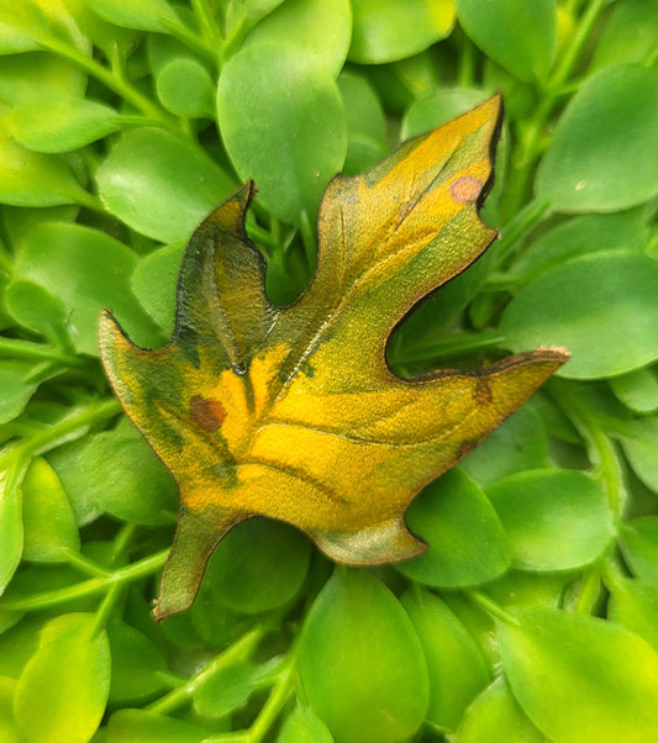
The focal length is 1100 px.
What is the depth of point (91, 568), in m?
0.127
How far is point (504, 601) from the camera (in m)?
0.128
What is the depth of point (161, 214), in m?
0.128
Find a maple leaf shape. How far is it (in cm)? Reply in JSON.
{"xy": [322, 367], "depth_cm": 12.2}
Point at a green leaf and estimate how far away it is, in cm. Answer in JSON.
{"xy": [283, 126], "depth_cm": 12.7}
